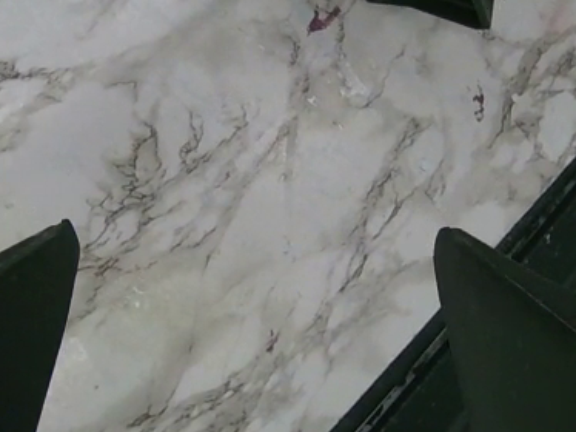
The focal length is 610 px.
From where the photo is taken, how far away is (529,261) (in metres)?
0.460

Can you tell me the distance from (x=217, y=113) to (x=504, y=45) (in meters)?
0.222

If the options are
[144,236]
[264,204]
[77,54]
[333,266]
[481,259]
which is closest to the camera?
[481,259]

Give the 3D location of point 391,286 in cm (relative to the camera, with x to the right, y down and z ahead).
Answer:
(7.0, 4.7, 41.5)

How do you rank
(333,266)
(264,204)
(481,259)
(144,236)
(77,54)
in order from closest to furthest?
(481,259) → (77,54) → (144,236) → (264,204) → (333,266)

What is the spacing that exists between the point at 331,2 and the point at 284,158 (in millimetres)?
104

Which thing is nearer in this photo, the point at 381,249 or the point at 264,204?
the point at 264,204

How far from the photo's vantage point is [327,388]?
404 mm

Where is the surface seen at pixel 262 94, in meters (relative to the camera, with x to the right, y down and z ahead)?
(-0.015, -0.074, 0.363)

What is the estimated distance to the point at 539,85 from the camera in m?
0.446

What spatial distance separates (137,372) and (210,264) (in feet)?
0.241

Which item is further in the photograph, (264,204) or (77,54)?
(264,204)

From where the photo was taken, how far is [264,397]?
1.269ft

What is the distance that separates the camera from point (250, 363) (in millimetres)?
381

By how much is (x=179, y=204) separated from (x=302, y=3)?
0.145m

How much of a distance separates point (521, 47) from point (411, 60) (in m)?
0.097

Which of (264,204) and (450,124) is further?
(450,124)

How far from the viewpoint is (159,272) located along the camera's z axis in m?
0.351

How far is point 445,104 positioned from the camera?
1.362 ft

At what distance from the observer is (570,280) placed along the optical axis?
1.567 feet

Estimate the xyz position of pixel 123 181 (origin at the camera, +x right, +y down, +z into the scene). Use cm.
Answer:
(-9.2, -2.0, 33.7)

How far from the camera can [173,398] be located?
14.33 inches

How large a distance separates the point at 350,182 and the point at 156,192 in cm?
12.6
